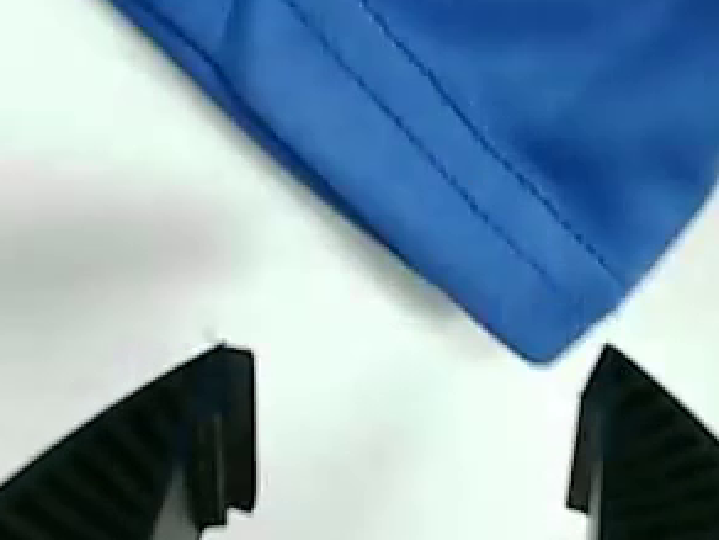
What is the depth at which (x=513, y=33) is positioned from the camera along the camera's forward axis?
0.516 ft

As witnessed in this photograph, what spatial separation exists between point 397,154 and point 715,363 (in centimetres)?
7.6

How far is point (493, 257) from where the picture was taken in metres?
0.176

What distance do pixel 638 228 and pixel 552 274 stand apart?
0.050ft

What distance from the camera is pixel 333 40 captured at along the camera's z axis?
15.1cm

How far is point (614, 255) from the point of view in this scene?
0.180m

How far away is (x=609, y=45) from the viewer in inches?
6.31

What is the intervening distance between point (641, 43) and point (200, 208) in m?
0.068

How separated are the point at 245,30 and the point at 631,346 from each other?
91 mm

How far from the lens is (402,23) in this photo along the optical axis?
0.153 metres

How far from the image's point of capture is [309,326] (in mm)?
181

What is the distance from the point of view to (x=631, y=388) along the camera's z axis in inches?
4.85

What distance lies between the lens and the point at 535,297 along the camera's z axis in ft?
0.593

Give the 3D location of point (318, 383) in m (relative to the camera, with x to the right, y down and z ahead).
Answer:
(-0.007, 0.019, 0.189)

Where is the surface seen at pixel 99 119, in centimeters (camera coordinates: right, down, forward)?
(-3.6, -2.1, 15.4)

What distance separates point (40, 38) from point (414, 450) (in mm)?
99

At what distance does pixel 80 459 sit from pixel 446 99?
0.259 feet

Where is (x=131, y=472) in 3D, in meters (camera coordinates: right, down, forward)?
(-0.022, 0.019, 0.107)
